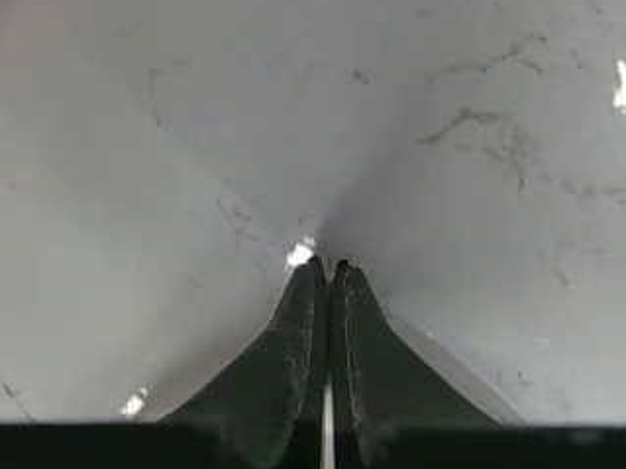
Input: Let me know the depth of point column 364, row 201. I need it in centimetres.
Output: 14.9 centimetres
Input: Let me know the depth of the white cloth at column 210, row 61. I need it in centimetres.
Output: 14.7 centimetres
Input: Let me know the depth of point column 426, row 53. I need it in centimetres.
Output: 13.6 centimetres
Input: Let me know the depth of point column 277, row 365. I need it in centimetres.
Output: 9.6 centimetres
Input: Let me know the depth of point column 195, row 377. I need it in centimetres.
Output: 17.3 centimetres
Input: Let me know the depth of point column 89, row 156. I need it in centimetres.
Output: 16.1 centimetres
